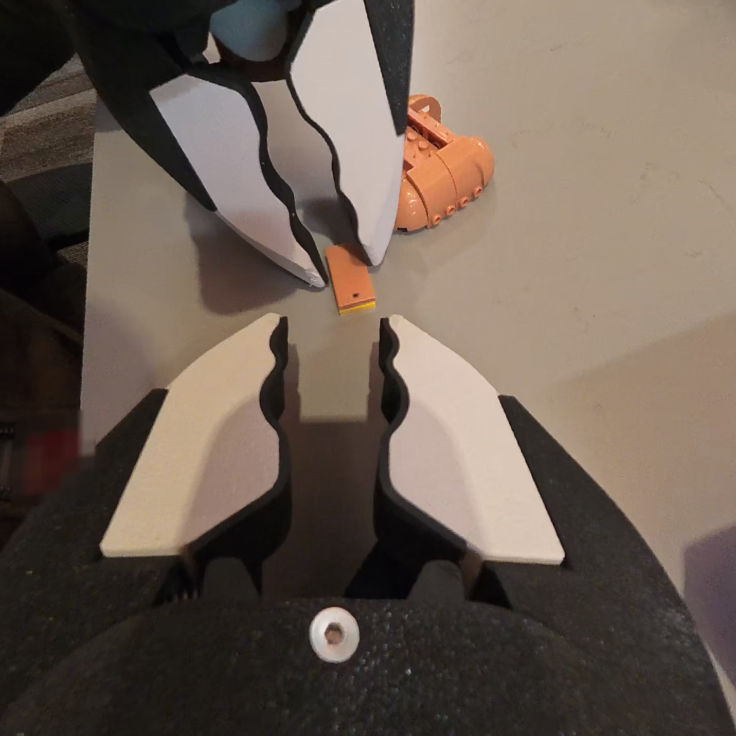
Okay, how far behind the spot at (x=339, y=99) does the spot at (x=494, y=105) sit (m)? Format: JSON
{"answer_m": 0.095}
I'd like to know the distance between the spot at (x=494, y=105) and the spot at (x=308, y=331). Use m. Format: JSON
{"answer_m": 0.159}
The spot at (x=118, y=74) vs the spot at (x=83, y=150), which is nearer the lens? Format: JSON
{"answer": "spot at (x=118, y=74)"}
